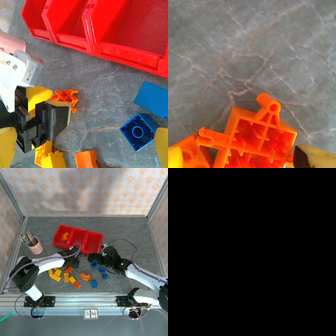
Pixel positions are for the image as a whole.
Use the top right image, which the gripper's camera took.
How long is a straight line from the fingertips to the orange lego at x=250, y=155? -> I estimate 0.3 in.
